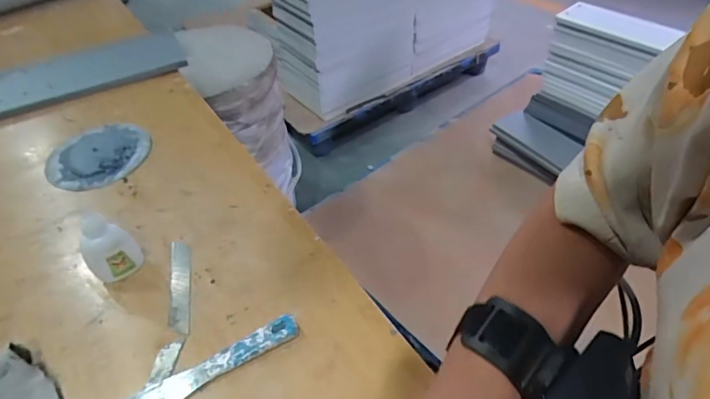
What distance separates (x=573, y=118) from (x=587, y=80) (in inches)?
4.23

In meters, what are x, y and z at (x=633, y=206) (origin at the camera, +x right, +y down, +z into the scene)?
(0.158, 0.004, 0.267)

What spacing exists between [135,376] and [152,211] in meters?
0.181

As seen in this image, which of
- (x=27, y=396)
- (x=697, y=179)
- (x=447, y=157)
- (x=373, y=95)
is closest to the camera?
(x=697, y=179)

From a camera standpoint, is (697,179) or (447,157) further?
(447,157)

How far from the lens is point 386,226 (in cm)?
130.1

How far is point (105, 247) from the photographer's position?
1.336 feet

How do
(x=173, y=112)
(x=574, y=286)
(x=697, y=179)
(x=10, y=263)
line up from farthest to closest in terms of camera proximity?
(x=173, y=112) → (x=10, y=263) → (x=574, y=286) → (x=697, y=179)

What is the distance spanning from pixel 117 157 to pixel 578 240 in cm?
50.0

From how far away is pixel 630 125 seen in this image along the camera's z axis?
27.0 cm

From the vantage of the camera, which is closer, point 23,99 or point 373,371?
point 373,371

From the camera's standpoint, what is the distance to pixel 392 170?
1.384 metres

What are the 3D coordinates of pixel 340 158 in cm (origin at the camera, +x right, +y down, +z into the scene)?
(-5.0, -14.5, 165.9)

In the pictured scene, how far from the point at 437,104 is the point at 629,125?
66.47 inches

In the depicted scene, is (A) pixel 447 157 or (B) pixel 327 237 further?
(A) pixel 447 157

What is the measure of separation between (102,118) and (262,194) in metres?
0.268

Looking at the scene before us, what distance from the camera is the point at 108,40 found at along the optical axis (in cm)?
74.4

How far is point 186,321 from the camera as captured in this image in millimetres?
402

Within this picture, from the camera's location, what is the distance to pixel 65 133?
0.590 m

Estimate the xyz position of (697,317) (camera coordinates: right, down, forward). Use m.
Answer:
(0.135, 0.046, 0.184)

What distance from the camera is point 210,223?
475 millimetres

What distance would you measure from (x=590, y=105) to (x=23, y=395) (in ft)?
4.566

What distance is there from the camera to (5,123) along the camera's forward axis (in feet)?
1.981
